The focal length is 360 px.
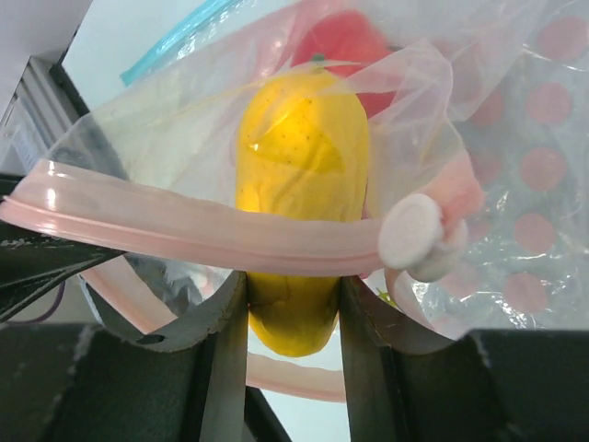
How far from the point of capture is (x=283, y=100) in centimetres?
11.8

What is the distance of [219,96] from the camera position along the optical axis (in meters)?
0.368

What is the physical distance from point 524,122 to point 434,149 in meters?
0.058

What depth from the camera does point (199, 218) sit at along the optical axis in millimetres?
120

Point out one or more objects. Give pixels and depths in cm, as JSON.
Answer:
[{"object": "zipper", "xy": [185, 230], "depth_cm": 11.8}, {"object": "yellow fruit", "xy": [303, 157], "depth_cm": 11.7}]

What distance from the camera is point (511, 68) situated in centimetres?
24.7

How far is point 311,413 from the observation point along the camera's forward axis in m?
0.325

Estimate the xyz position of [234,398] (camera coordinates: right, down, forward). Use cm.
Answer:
(-1.8, 4.8, 10.3)

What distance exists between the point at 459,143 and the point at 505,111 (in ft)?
0.114

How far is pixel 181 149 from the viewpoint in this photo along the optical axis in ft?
1.277

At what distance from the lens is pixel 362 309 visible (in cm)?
10.5

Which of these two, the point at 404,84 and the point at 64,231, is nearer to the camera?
the point at 64,231

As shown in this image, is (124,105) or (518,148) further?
(124,105)

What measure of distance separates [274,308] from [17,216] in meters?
0.084

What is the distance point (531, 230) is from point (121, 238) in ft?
0.808

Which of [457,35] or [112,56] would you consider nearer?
[457,35]

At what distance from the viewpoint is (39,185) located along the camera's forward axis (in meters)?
0.107

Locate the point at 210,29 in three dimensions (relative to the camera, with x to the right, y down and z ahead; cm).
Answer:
(-9.0, -20.0, 37.7)
